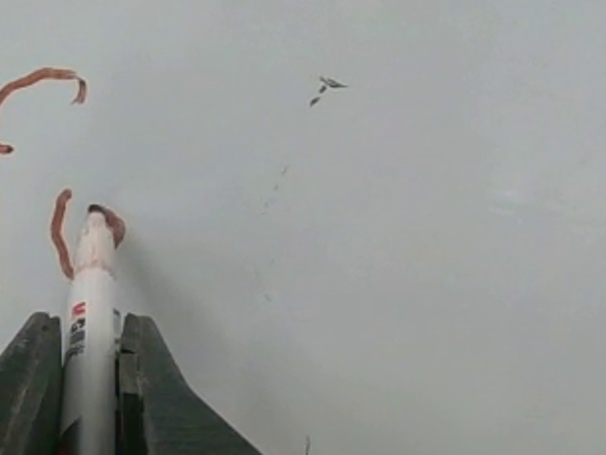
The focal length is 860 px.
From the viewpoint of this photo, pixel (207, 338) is 198 mm away.
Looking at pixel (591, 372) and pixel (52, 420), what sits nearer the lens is pixel (52, 420).
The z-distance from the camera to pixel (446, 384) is 198 mm.
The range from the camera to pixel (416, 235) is 188 mm.
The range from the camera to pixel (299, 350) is 197 mm.
